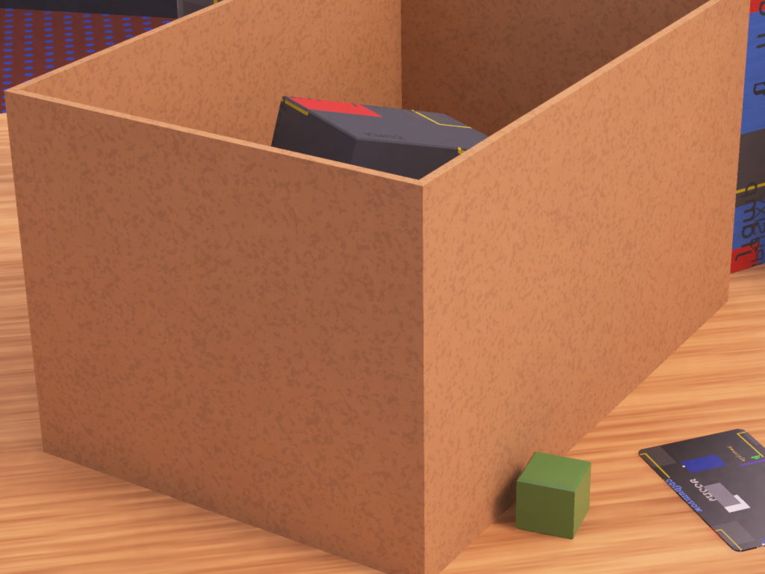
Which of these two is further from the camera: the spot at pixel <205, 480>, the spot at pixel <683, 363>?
spot at pixel <683, 363>
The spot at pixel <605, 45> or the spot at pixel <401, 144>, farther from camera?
spot at pixel <605, 45>
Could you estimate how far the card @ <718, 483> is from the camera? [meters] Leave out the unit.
0.782
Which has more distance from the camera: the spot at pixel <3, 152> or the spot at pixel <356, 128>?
spot at pixel <3, 152>
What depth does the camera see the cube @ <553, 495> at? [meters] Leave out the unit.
0.739
